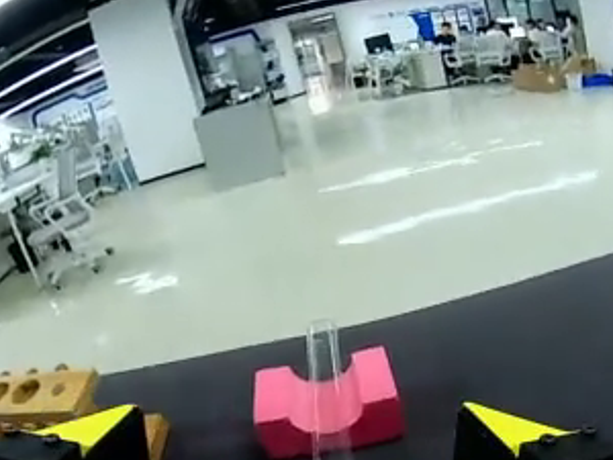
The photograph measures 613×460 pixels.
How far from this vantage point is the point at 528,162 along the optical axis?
9.964ft

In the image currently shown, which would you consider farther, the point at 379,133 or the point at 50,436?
the point at 379,133

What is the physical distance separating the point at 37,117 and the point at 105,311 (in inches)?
175.02

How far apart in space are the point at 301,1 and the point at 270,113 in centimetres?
261.7

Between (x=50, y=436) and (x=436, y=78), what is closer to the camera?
(x=50, y=436)

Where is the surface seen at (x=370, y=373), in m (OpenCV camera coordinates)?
(0.036, 0.079, 0.229)

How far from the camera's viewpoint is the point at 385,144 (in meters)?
4.101

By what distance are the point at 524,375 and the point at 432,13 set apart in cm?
637.0

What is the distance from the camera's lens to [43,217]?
289.0 cm

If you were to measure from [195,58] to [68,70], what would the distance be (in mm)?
1921

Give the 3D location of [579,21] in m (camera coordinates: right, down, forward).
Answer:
(4.339, -3.456, 5.351)

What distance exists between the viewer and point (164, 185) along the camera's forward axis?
488.3 cm

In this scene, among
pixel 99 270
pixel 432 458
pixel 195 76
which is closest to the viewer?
pixel 432 458

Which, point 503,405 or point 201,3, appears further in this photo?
point 201,3

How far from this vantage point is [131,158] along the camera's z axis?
4976mm

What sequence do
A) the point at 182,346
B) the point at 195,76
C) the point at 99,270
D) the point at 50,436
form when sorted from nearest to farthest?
the point at 50,436 < the point at 182,346 < the point at 99,270 < the point at 195,76

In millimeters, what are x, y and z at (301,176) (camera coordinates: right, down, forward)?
(-46, -470, 3803)

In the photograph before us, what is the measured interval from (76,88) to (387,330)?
20.266 ft

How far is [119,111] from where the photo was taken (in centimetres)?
477.7

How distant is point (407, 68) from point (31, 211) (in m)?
5.038

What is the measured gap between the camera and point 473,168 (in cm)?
315.7

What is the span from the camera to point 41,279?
2.999 meters

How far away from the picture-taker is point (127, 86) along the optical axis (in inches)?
184.40
